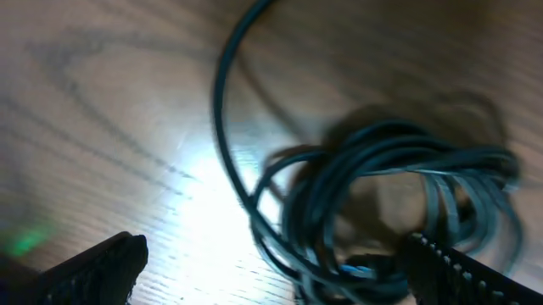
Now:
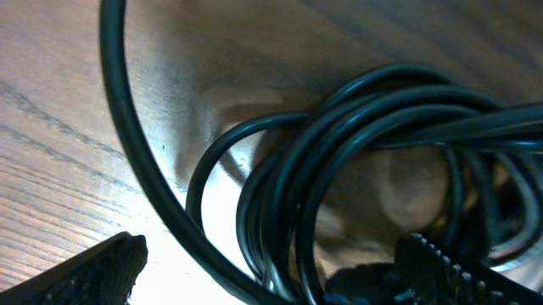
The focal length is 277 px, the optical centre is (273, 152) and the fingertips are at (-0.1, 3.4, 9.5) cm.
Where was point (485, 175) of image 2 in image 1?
[450, 193]
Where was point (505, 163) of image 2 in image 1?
[463, 184]
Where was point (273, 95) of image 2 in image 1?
[303, 140]
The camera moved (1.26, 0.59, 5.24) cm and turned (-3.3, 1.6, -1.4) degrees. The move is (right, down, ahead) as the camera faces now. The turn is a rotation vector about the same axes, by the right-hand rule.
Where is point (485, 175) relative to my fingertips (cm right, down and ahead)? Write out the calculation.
Same point in image 1: (450, 193)
Lens distortion: small
Without the rotation = (450, 193) rotated by (3.3, -1.6, 1.4) degrees = (437, 180)
Parallax in x = 437 − 485 = -48 px
Pixels from centre = 437 − 273 = 164 px
Depth = (focal length × move right − pixels from centre × move ahead) ÷ parallax = (277 × 1.26 − 164 × 5.24) ÷ (-48) = (349.02 − 859.36) ÷ (-48) = -510.34 ÷ (-48) = 10.6 cm
Right of the camera = (x − centre x) × depth ÷ focal length = (485 − 273) × 10.6 ÷ 277 = 8.1 cm
Down from the camera = (y − centre y) × depth ÷ focal length = (175 − 152) × 10.6 ÷ 277 = 0.9 cm
From the fingertips = (right, down, depth) − fingertips = (8.1, 0.9, 10.6) − (-0.1, 3.4, 9.5) = (8.2, -2.5, 1.1) cm
Between the fingers? no
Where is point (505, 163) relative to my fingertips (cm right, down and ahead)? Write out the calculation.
Same point in image 1: (463, 184)
Lens distortion: small
Without the rotation = (463, 184) rotated by (3.3, -1.6, 1.4) degrees = (450, 172)
Parallax in x = 450 − 505 = -55 px
Pixels from centre = 450 − 273 = 177 px
Depth = (focal length × move right − pixels from centre × move ahead) ÷ parallax = (277 × 1.26 − 177 × 5.24) ÷ (-55) = (349.02 − 927.48) ÷ (-55) = -578.46 ÷ (-55) = 10.5 cm
Right of the camera = (x − centre x) × depth ÷ focal length = (505 − 273) × 10.5 ÷ 277 = 8.8 cm
Down from the camera = (y − centre y) × depth ÷ focal length = (163 − 152) × 10.5 ÷ 277 = 0.4 cm
From the fingertips = (right, down, depth) − fingertips = (8.8, 0.4, 10.5) − (-0.1, 3.4, 9.5) = (8.9, -3.0, 1.0) cm
Between the fingers? no
